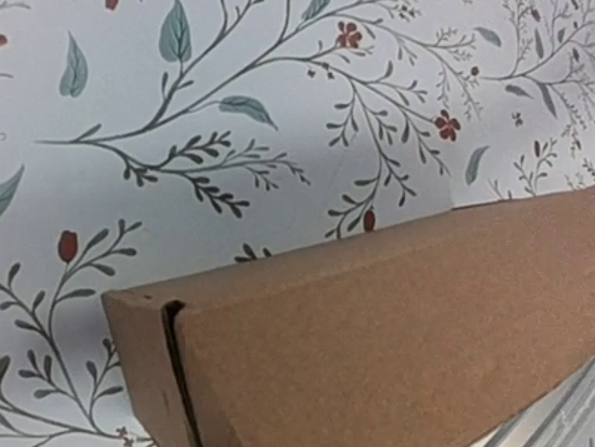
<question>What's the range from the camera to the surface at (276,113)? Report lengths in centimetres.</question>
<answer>Close to 21.5 centimetres.</answer>
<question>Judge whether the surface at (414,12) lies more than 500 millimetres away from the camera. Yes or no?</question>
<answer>No.</answer>
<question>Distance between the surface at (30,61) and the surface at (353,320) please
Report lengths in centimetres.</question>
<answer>Straight line: 15.2 centimetres.</answer>
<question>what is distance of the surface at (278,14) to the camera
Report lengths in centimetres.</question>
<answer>It's 22.0 centimetres away.</answer>
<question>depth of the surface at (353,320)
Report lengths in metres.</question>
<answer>Roughly 0.100 metres.</answer>
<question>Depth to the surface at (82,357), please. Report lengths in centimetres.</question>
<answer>Depth: 16.8 centimetres.</answer>
